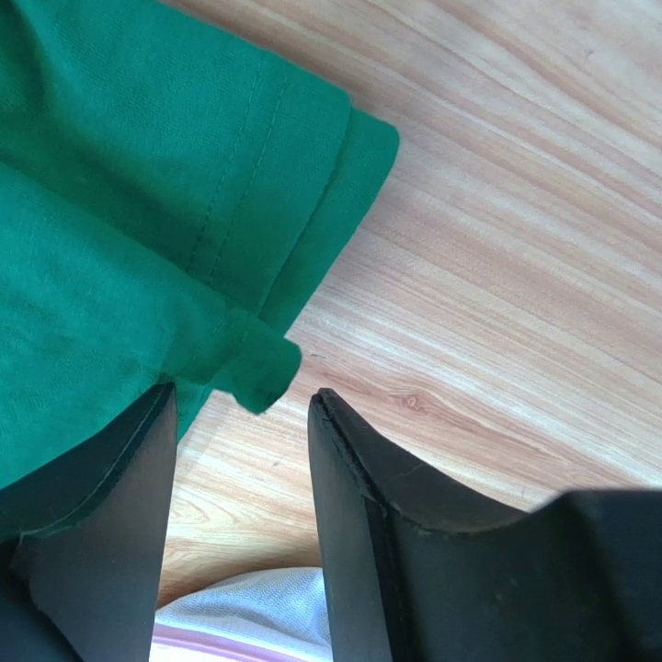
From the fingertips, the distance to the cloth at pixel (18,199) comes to 7.0 centimeters.
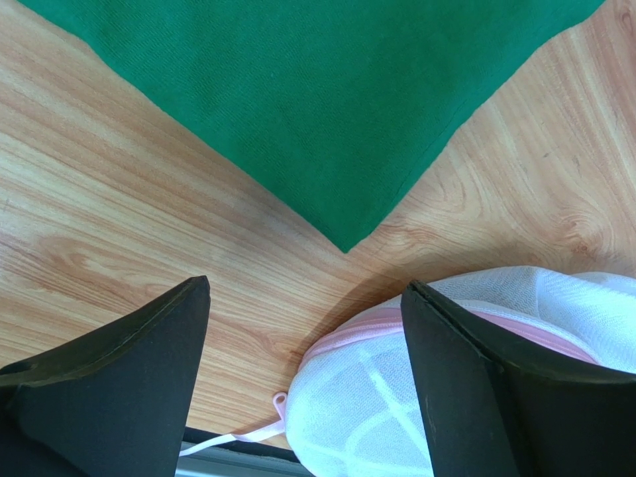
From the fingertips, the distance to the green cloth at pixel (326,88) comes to 6.6 centimeters.
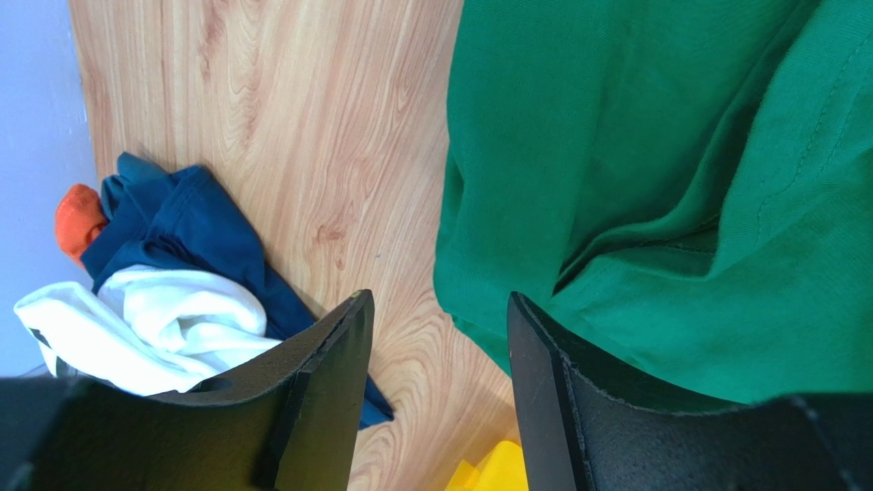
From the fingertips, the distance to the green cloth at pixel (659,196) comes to 9.3 centimeters.
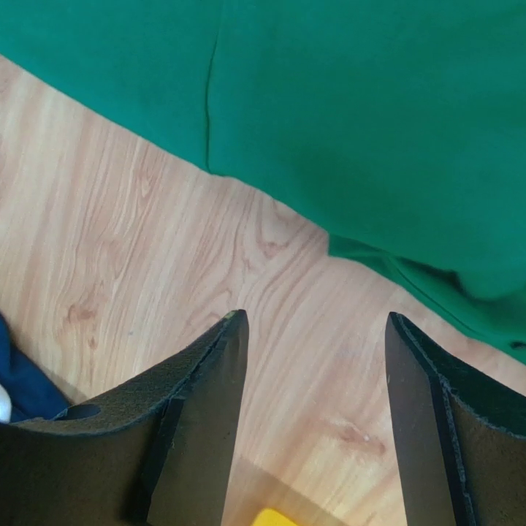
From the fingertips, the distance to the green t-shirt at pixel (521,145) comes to 9.8 centimeters.
